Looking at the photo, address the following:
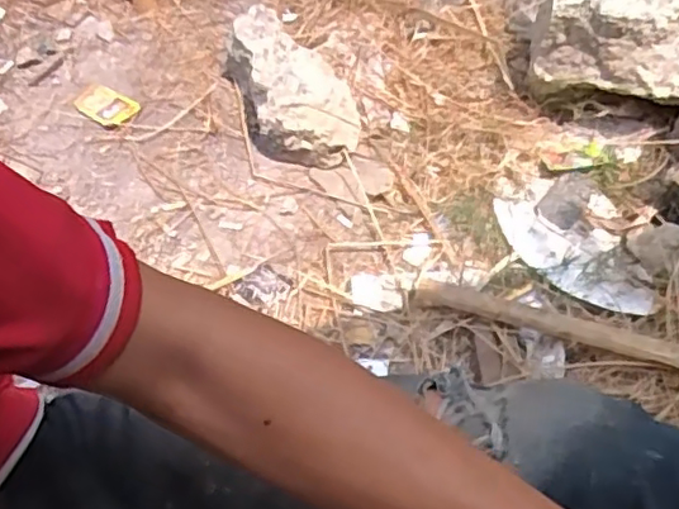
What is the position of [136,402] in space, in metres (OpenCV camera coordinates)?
(-0.100, 0.072, 0.355)

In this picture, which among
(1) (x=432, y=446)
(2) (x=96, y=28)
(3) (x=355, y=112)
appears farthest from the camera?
(2) (x=96, y=28)

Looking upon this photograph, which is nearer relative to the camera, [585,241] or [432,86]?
[585,241]

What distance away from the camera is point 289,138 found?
110.6 cm

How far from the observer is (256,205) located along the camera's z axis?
1.120m

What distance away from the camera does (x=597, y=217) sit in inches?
42.34

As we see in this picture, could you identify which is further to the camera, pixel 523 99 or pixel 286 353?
pixel 523 99

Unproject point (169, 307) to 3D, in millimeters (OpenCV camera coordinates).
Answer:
(-81, 25, 346)

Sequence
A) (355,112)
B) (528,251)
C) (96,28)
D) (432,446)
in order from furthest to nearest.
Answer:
(96,28), (355,112), (528,251), (432,446)

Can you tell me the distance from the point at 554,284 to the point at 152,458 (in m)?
0.644

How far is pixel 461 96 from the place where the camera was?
4.003 ft

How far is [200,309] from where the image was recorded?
355 mm

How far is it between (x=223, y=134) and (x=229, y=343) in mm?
878

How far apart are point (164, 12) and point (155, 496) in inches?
39.84

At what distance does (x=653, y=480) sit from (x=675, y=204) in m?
0.560

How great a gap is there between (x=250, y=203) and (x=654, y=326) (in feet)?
1.984

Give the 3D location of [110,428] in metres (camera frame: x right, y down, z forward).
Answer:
(-0.170, 0.130, 0.540)

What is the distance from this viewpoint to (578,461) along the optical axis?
0.556 m

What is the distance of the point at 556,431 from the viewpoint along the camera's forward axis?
0.563 m

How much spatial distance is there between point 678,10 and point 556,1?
17.7 cm

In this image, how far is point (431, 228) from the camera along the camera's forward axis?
1081mm

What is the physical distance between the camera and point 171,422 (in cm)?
36.3
